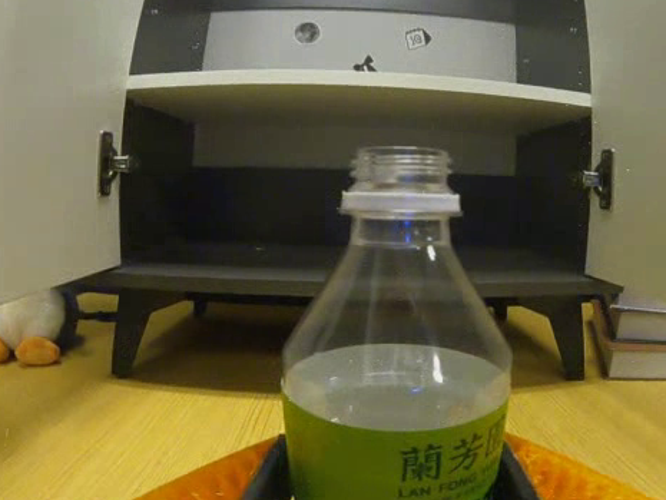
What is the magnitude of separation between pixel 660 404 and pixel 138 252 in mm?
551

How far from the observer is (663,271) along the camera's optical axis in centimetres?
28.2

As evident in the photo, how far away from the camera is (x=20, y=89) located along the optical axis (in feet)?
0.741

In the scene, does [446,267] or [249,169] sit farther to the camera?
[249,169]

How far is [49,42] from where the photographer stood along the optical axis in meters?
0.240

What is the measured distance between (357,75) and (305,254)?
0.842 ft

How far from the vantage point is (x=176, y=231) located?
1.911 ft

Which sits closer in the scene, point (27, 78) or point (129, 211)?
point (27, 78)

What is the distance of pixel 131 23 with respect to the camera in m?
0.345

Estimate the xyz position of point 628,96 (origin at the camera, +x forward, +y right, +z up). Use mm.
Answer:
(314, 250, 151)

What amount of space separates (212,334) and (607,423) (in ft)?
1.552

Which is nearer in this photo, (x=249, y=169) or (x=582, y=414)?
(x=582, y=414)

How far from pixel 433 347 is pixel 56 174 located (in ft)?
0.990

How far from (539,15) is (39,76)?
23.00 inches

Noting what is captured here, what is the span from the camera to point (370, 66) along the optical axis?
2.024ft

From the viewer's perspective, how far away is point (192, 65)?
0.571 metres

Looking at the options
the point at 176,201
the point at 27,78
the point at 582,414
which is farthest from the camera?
the point at 176,201

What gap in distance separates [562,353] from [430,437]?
39.0 cm

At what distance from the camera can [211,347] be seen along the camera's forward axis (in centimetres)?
53.2

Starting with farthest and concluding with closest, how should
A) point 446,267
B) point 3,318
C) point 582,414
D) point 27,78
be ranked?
1. point 3,318
2. point 582,414
3. point 27,78
4. point 446,267

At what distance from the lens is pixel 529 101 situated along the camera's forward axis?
14.94 inches

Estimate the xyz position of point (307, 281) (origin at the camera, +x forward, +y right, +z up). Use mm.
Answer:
(409, -24, -32)

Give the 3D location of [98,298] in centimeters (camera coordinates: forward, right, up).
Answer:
(68.4, -39.1, -9.2)
